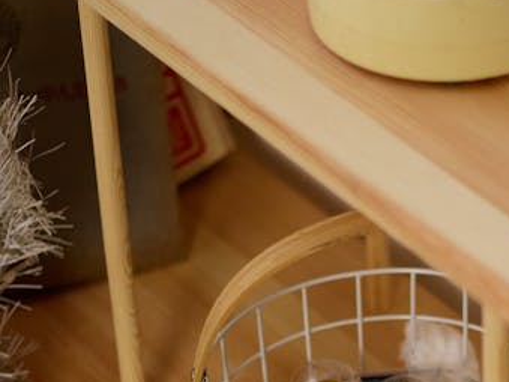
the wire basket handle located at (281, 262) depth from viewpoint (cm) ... 154
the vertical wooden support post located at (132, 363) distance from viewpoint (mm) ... 1721
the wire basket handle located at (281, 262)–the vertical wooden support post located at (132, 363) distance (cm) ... 23
